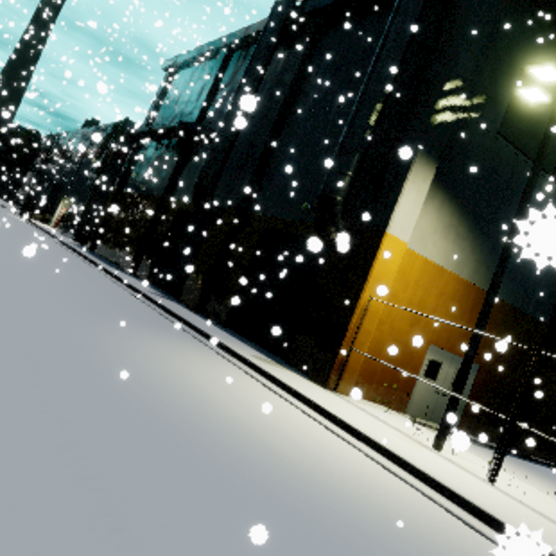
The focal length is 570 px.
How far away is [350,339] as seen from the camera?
17.1 m

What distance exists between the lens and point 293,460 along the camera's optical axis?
8934mm

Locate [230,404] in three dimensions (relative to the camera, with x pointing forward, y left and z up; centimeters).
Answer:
(1103, 87, -231)

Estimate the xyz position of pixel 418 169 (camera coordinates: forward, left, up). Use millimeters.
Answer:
(17347, -4360, 3397)

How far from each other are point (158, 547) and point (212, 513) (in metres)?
1.13

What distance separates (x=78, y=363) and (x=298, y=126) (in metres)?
17.9

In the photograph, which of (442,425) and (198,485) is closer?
(198,485)

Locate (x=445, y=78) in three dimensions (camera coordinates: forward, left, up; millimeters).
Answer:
(17321, -5268, 6303)

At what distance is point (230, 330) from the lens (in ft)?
76.8

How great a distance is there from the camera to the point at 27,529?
4.20 m

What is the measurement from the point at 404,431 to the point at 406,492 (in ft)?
17.4

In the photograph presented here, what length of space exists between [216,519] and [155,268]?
2770 cm

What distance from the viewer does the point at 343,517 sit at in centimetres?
726

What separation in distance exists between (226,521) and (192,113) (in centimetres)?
3386

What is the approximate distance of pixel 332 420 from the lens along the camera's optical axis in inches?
514

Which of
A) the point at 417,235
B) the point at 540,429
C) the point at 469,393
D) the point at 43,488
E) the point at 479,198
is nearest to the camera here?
the point at 43,488

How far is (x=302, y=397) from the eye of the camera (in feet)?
46.4

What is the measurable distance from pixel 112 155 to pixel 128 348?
38.1m

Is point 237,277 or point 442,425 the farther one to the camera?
point 237,277

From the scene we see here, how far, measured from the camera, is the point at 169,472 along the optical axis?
20.9 ft

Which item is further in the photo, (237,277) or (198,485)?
(237,277)

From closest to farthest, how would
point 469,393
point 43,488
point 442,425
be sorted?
point 43,488, point 442,425, point 469,393

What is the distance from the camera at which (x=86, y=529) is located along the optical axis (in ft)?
14.9
